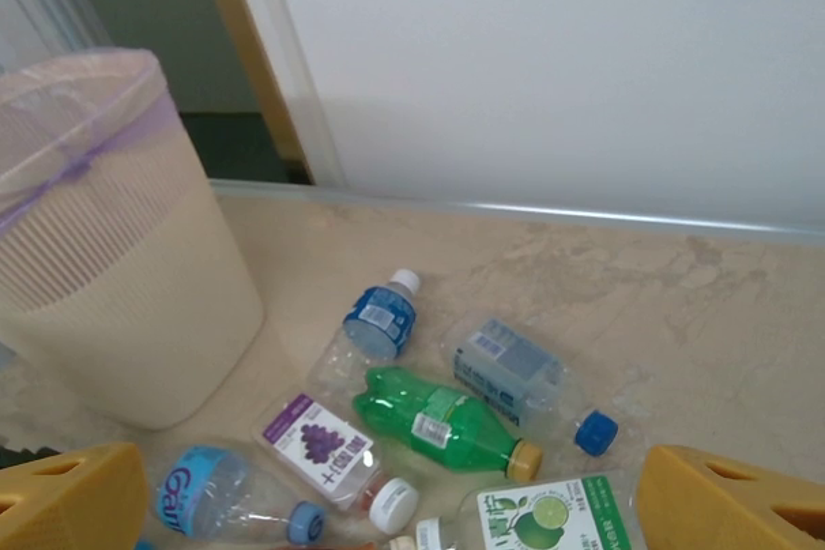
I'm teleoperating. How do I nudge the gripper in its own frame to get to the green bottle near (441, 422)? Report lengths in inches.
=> right by 1.6 inches / down by 8.5 inches / forward by 10.0 inches
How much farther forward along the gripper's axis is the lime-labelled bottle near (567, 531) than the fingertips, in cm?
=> 17.5 centimetres
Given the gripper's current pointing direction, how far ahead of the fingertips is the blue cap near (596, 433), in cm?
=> 24.1 centimetres
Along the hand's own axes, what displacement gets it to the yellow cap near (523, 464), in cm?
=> right by 9.8 centimetres / down by 23.0 centimetres / forward by 22.3 centimetres
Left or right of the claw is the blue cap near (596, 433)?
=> right
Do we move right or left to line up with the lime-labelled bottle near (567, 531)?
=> right
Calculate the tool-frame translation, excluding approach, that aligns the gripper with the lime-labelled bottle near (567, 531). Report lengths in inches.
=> right by 4.7 inches / down by 9.5 inches
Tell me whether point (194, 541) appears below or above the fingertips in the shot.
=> below
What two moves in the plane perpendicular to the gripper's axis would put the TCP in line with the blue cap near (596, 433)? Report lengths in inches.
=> right by 6.1 inches / down by 8.5 inches
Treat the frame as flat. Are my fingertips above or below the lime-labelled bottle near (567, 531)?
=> above
